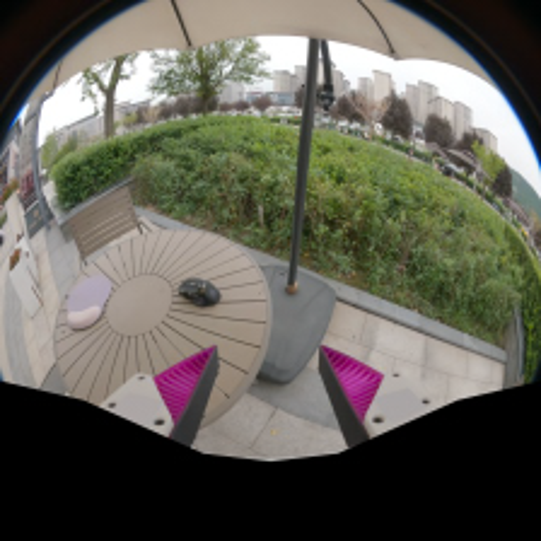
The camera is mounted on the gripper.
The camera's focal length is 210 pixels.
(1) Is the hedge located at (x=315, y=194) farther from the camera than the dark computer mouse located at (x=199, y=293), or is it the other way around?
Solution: The hedge.
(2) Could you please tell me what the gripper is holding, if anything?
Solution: Nothing; it is empty.
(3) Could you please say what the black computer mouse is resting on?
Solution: The black computer mouse is on the round slatted table.
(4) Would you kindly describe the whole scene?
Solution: This is an outdoor paved patio seen through a wide fisheye lens, with a round slatted table, a slatted chair and an umbrella on a dark pole with a heavy base. Dense green plants border the paving, and trees and tall buildings stand in the background under a pale sky. Two gripper fingers with bright magenta inner surfaces reach in from the bottom.
